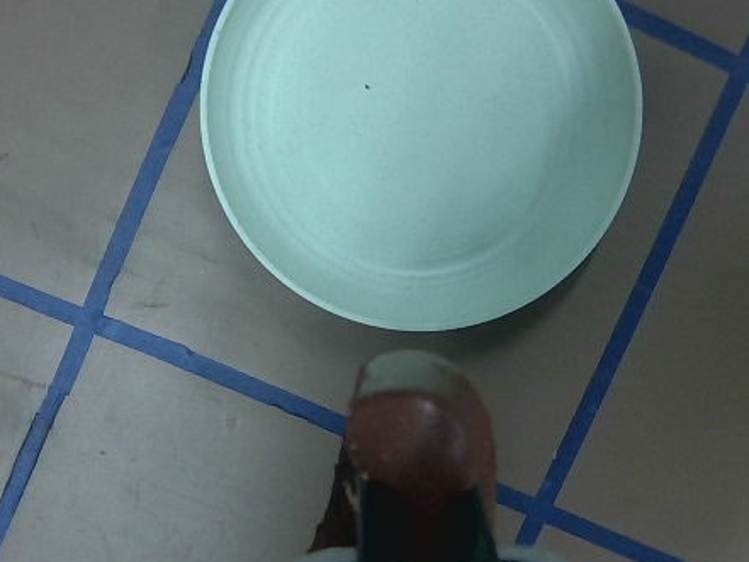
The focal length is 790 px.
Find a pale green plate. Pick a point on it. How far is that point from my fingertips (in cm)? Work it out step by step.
Where the fingertips would meet: at (413, 517), depth ≈ 16.0 cm
Pale green plate: at (422, 97), depth ≈ 37.3 cm
Forward = object depth − fingertip depth = 37.3 − 16.0 = 21.3 cm
Right of the fingertips ≈ 2.0 cm
Down from the fingertips ≈ -12.2 cm
Distance = √(forward² + right² + down²) = √(21.3² + 2.0² + (-12.2)²) = 24.6 cm
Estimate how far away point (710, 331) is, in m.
0.388
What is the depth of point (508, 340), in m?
0.384
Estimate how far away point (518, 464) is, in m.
0.388
